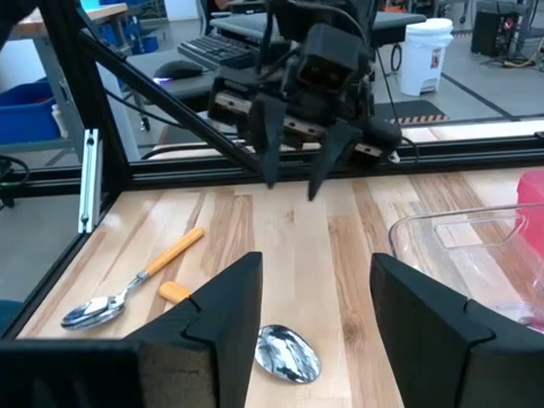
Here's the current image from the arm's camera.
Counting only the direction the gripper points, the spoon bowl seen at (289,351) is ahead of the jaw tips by 15.8 centimetres.
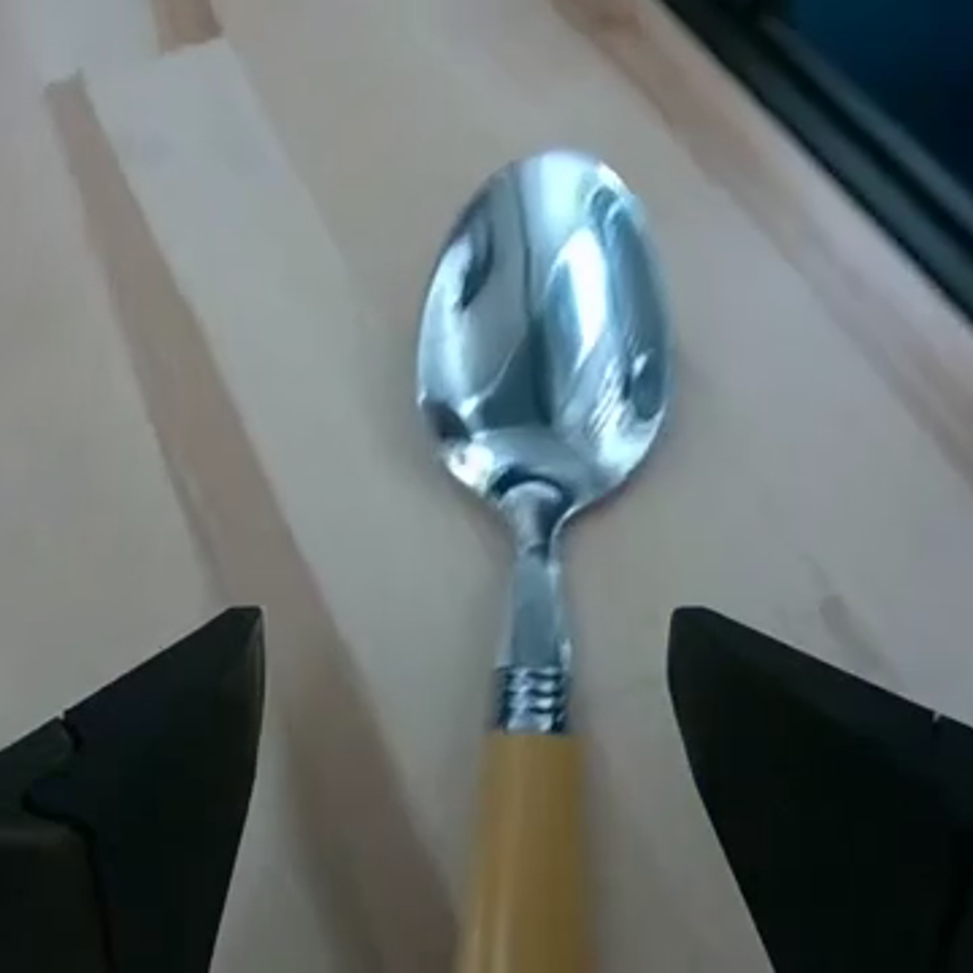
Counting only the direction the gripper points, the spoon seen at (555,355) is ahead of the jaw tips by 3.0 centimetres.
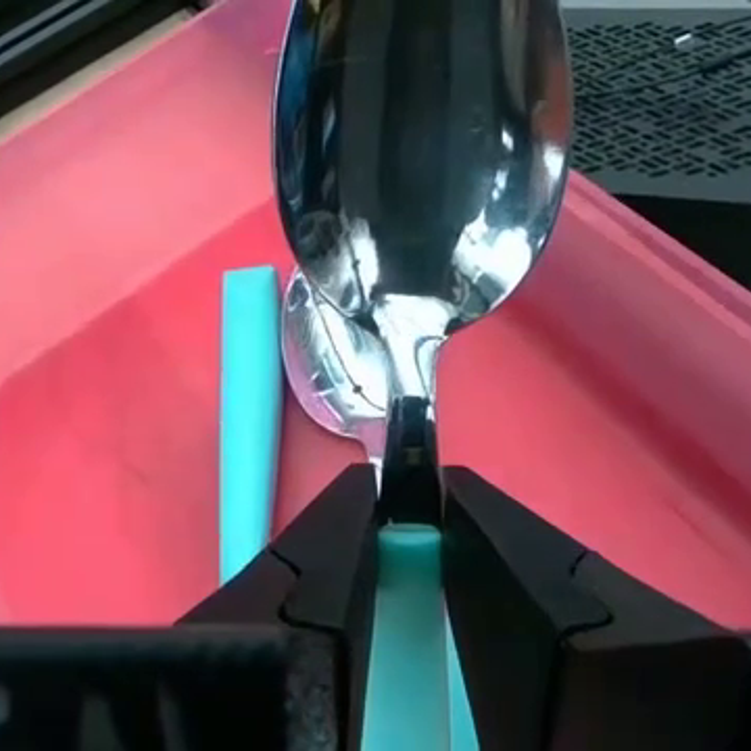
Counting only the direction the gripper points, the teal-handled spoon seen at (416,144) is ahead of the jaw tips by 1.3 centimetres.
